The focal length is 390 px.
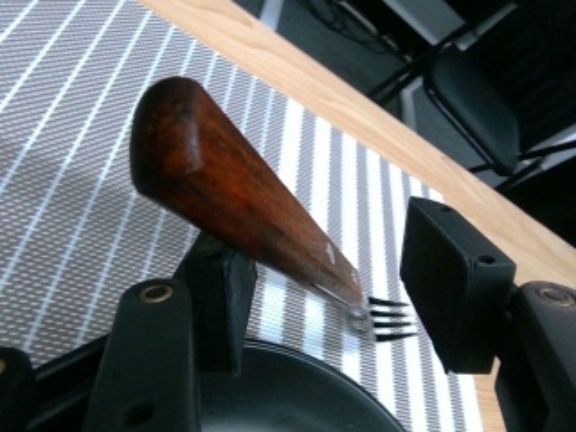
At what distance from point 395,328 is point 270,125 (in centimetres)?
13.0

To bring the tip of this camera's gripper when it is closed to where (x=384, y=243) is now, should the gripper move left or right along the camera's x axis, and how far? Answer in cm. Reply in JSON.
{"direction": "right", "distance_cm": 4.6}

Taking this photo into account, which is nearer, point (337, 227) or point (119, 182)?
point (119, 182)

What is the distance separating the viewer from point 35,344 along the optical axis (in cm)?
11.5

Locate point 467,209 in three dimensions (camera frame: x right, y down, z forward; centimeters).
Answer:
(15.1, -0.5, 32.5)

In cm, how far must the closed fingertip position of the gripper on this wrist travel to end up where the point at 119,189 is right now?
8.6

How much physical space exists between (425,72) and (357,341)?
37.34 inches

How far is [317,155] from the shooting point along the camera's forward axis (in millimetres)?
234

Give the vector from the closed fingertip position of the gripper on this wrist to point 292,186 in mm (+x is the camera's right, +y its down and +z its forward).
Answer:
(-9, -23, 95)

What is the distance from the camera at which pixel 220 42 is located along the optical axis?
0.23m

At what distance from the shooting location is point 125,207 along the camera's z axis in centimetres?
14.9

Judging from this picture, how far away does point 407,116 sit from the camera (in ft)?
5.42

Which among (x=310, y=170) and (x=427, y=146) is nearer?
(x=310, y=170)

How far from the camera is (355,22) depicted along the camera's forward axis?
6.097ft

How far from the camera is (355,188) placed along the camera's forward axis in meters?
0.24

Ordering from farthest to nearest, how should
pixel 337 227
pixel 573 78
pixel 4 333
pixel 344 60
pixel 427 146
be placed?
pixel 344 60
pixel 573 78
pixel 427 146
pixel 337 227
pixel 4 333

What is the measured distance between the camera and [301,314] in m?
0.18

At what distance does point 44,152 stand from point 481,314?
0.481 ft

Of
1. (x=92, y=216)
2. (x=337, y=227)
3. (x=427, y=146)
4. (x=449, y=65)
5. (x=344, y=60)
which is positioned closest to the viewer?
(x=92, y=216)

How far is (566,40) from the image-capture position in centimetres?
81.8

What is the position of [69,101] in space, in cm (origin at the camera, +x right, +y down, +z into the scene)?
(-8.6, -4.5, 15.4)

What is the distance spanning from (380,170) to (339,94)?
63mm

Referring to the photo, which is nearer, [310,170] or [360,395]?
[360,395]

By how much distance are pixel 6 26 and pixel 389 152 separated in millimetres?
230

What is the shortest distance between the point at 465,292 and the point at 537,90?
2.21 m

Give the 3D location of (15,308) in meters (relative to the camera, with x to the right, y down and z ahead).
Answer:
(-0.080, 0.027, 0.115)

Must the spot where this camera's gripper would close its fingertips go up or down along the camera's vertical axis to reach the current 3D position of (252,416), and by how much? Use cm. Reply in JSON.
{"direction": "down", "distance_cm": 6.0}
